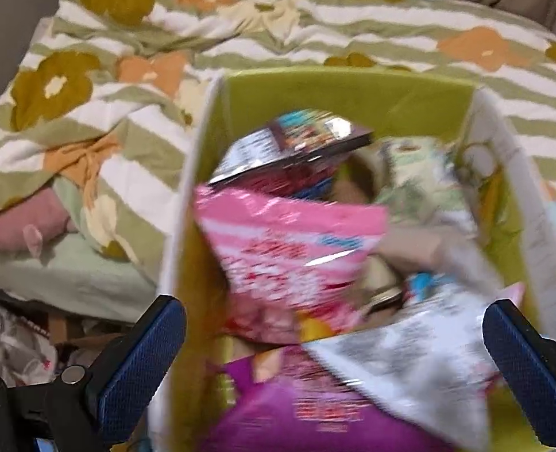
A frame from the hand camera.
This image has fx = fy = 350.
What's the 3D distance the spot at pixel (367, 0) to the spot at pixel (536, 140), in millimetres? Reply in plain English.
657 mm
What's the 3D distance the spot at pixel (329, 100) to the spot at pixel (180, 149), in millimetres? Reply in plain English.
364 mm
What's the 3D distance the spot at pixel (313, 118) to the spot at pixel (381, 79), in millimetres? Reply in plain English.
88 mm
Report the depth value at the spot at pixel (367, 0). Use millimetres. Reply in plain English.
899 mm.
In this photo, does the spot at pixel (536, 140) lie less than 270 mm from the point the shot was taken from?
No
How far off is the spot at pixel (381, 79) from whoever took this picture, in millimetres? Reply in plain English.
Around 286 mm.
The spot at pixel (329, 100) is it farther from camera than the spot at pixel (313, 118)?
Yes
